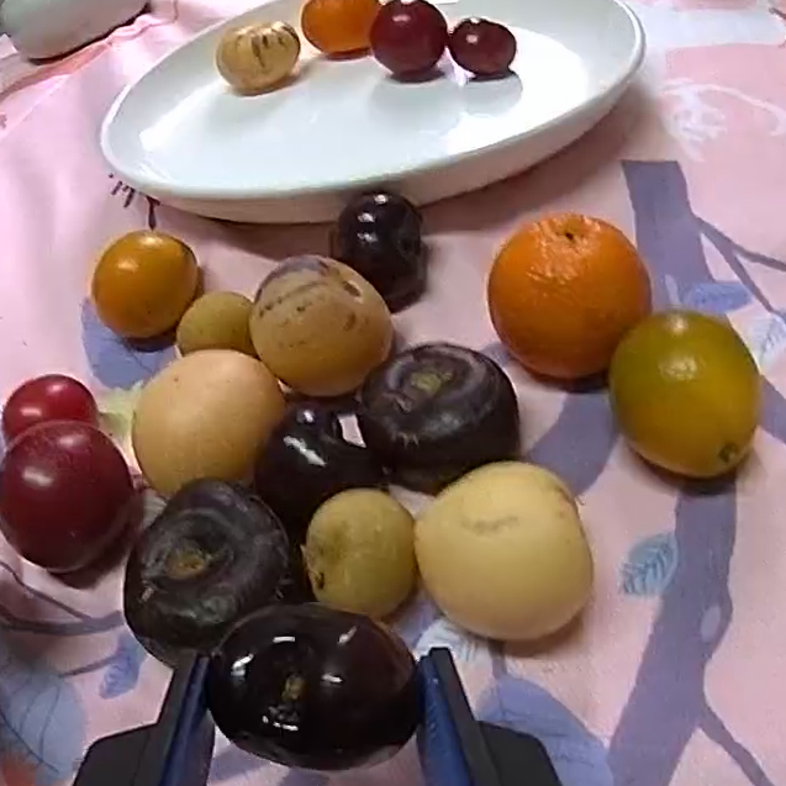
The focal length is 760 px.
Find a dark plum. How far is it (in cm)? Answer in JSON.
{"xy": [312, 685], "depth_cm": 10.3}
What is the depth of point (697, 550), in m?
0.162
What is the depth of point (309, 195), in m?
0.241
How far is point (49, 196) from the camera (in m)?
0.373
